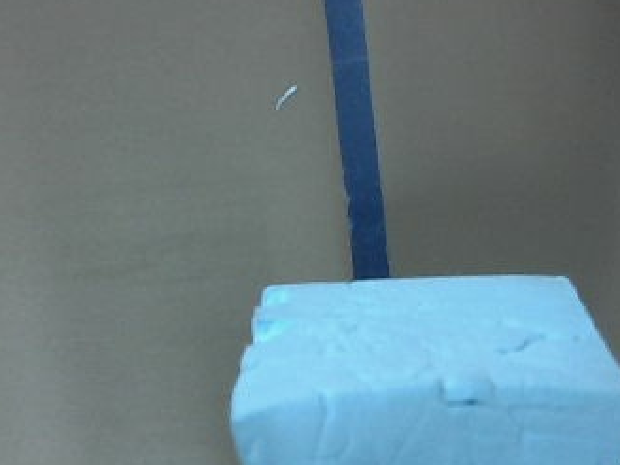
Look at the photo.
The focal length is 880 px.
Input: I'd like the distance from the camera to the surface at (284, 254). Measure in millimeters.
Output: About 242 millimeters
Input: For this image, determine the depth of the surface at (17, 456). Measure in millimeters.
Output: About 256 millimeters
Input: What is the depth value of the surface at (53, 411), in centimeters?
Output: About 25.3 centimeters
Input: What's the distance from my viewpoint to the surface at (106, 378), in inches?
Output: About 9.9 inches
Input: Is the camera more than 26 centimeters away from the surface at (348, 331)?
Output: Nope
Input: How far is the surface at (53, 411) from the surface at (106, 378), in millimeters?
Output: About 18 millimeters
